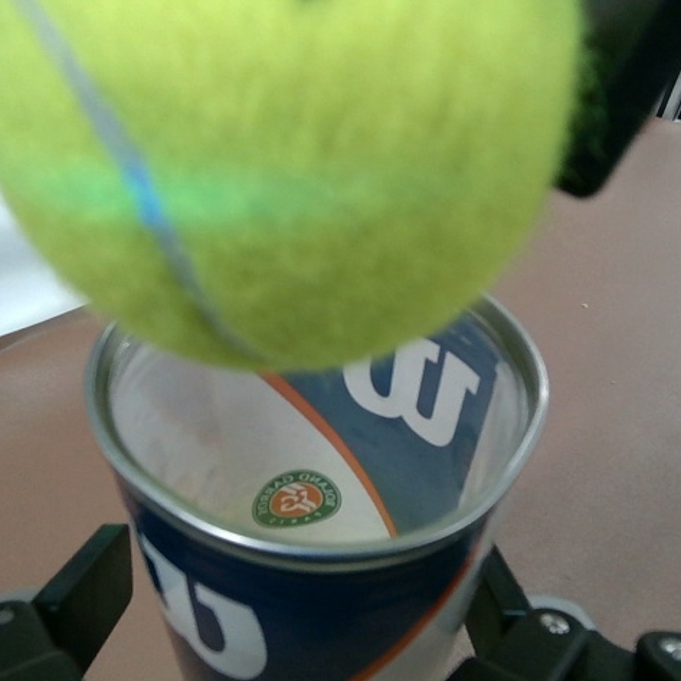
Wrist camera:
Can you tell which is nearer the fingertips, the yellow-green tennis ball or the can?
The can

